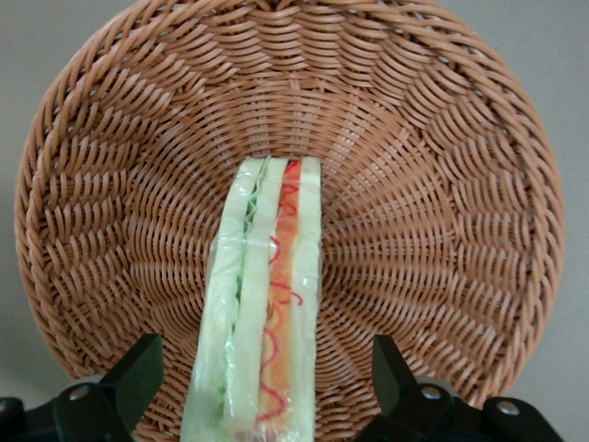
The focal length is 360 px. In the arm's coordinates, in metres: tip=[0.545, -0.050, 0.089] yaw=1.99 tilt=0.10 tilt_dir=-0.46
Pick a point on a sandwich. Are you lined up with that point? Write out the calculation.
Sandwich: at (267, 304)
Where the gripper would land: (270, 340)
Gap right in the image ≈ 0.000 m
Gap up in the image ≈ 0.021 m
Image right, in the arm's axes = (cos(yaw), sin(yaw)) = (cos(1.99), sin(1.99)) = (-0.407, 0.913)
Image up, in the arm's axes = (-sin(yaw), cos(yaw)) = (-0.913, -0.407)
Move = gap right × image right + gap up × image up = 0.000 × (-0.407, 0.913) + 0.021 × (-0.913, -0.407) = (-0.019, -0.009) m
New position = tip + move = (0.545, -0.050) + (-0.019, -0.009) = (0.526, -0.059) m
Distance to move = √((-0.019)² + (-0.009)²) = 0.021 m
Lined up (within 0.02 m)? 0.021 ≥ 0.02, so no
